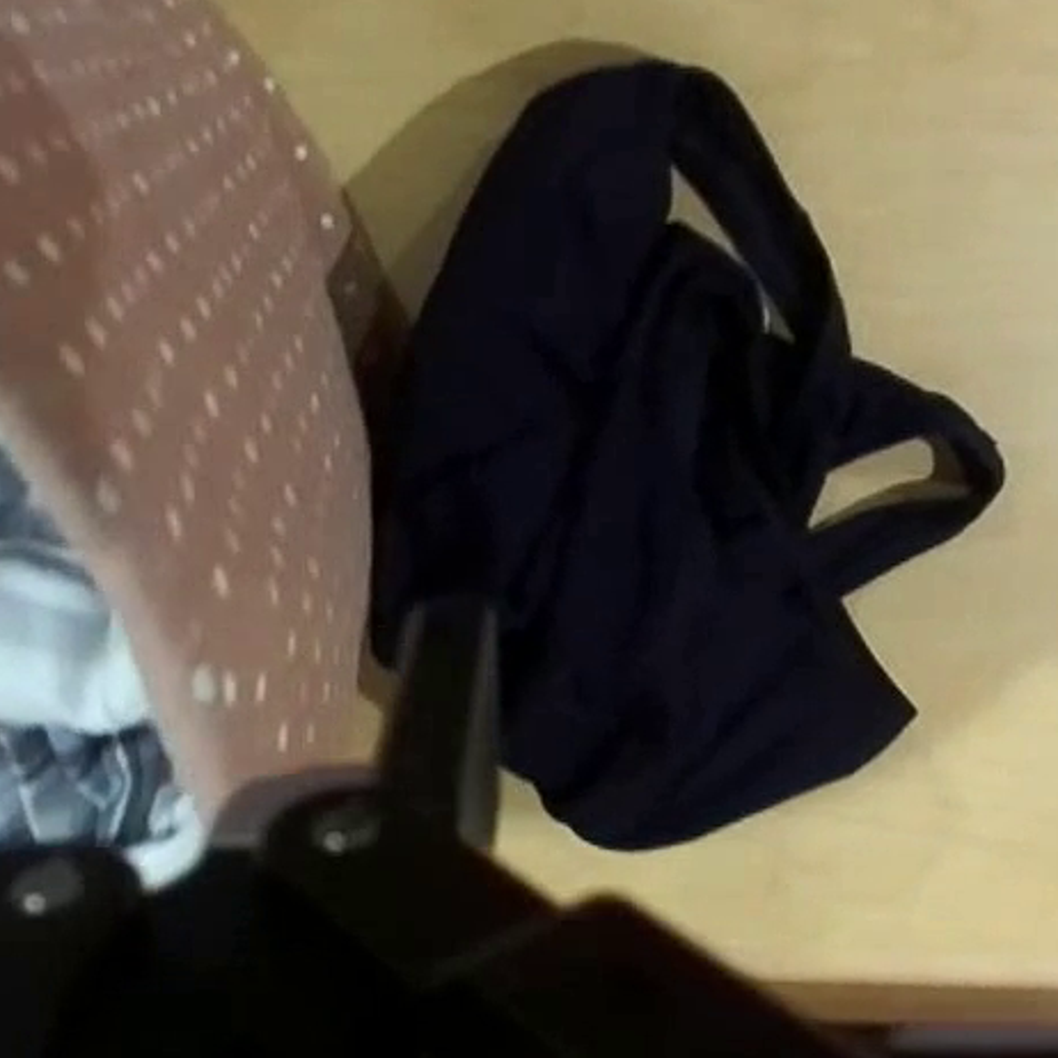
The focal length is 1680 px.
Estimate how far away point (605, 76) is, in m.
0.628
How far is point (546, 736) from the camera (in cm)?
60.1
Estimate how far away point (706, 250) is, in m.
0.639
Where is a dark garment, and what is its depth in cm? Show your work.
Pixel: (619, 433)
Opposite edges: (456, 240), (851, 768)
Size in pixels = √((851 − 456)² + (768 − 240)²) = 659 px
True size ≈ 25.4 cm
Distance from the camera = focal length × true size / size in pixels = 1680 × 25.4 / 659 = 64.8 cm
